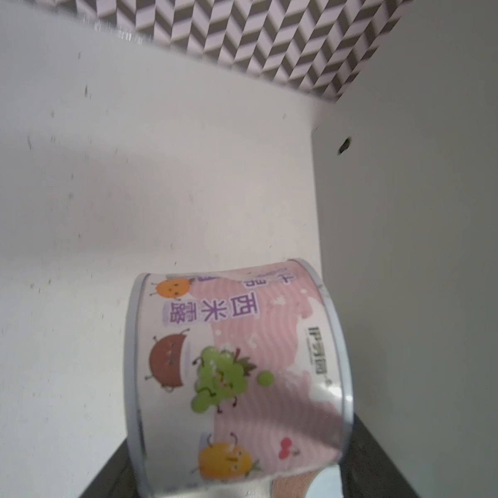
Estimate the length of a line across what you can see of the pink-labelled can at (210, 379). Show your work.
True size: about 5.7 cm
Endpoints: (124, 388), (349, 366)
Apparent size = sqrt((349 - 124)^2 + (388 - 366)^2) = 226 px
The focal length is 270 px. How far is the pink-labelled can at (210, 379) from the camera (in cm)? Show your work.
Depth = focal length * true size / apparent size = 270 * 5.7 / 226 = 6.8 cm
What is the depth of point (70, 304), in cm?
27.4
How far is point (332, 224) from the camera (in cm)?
37.1
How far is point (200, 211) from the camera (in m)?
0.348
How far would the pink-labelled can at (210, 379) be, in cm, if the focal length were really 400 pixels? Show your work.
Depth = focal length * true size / apparent size = 400 * 5.7 / 226 = 10.1 cm
